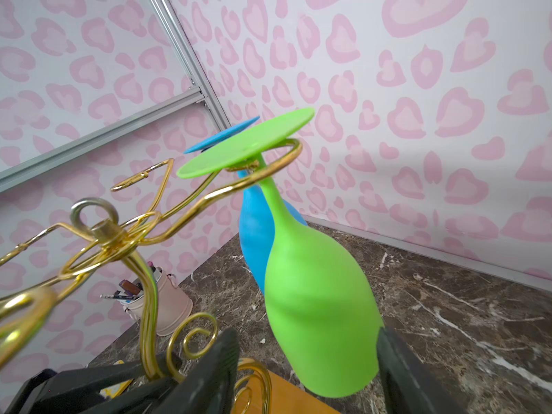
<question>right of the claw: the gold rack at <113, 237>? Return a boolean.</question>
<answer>false</answer>
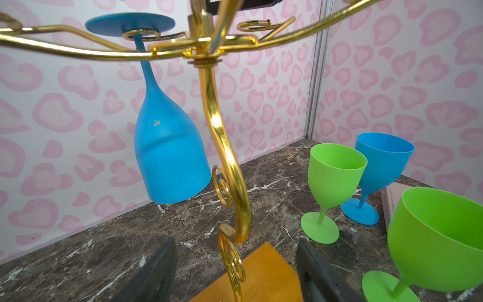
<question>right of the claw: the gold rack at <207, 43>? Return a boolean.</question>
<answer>false</answer>
